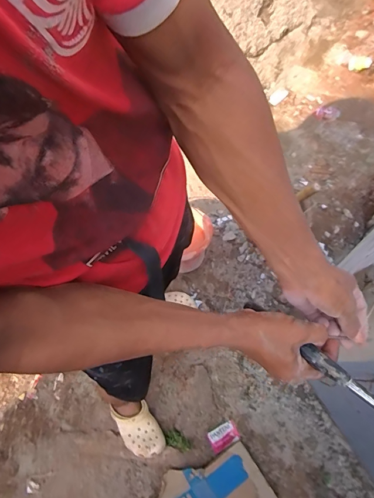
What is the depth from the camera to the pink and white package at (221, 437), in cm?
108.9
